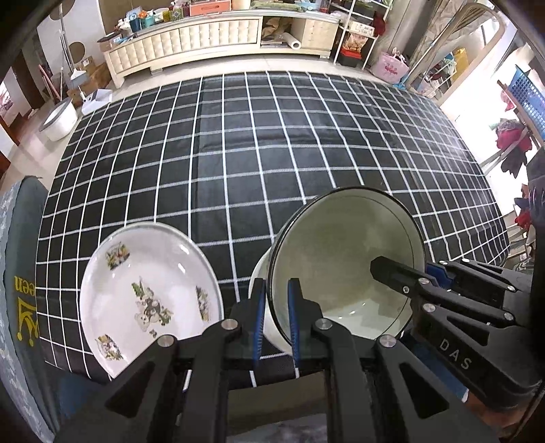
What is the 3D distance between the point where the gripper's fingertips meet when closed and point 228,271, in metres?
0.106

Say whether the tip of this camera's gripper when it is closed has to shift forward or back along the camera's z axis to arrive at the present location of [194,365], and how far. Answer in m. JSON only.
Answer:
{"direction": "back", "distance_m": 0.078}

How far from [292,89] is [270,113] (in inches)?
4.10

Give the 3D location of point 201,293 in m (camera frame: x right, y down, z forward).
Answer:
(-0.069, 0.061, 0.180)

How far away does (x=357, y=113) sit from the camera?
352mm

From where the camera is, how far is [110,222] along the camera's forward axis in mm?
223

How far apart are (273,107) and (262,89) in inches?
2.56

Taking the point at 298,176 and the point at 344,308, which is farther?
the point at 298,176

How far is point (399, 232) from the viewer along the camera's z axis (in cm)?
12.5

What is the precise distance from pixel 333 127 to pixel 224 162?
198 mm

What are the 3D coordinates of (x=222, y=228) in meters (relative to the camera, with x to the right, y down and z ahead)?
(-0.062, 0.000, 0.240)

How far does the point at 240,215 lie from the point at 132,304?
0.541ft

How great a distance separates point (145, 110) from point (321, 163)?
1.152 feet

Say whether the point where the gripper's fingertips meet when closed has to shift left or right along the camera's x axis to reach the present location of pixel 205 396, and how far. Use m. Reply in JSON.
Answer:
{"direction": "left", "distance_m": 0.019}

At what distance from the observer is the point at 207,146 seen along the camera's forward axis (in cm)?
28.2

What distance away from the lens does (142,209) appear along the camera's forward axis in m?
0.236

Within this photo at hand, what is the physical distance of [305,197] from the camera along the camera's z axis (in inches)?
10.49

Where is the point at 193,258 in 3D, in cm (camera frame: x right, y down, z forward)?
(-7.6, 2.7, 18.0)

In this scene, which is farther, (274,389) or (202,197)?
(202,197)

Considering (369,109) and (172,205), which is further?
(369,109)

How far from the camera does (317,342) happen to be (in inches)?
2.70

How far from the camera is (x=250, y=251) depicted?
0.234 m

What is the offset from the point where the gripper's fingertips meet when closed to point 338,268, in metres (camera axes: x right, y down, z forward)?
(0.044, -0.007, 0.009)

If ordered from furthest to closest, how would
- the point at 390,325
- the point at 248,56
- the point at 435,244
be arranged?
the point at 248,56 > the point at 435,244 > the point at 390,325

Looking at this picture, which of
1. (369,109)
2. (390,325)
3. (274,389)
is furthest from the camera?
(369,109)

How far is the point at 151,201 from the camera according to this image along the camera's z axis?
0.242 m

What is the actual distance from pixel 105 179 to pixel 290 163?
0.298 metres
